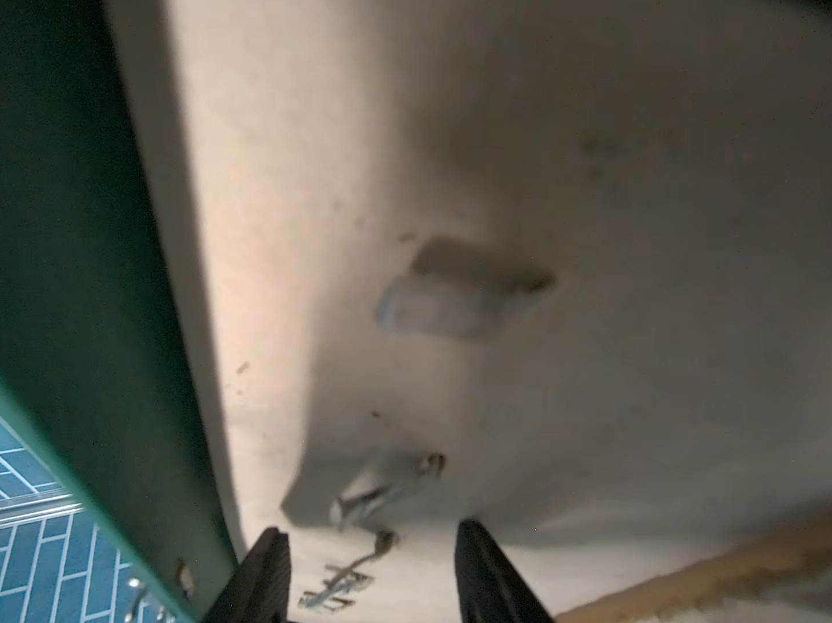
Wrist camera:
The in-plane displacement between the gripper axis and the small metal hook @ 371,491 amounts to 2 mm to the right and 17 mm up.
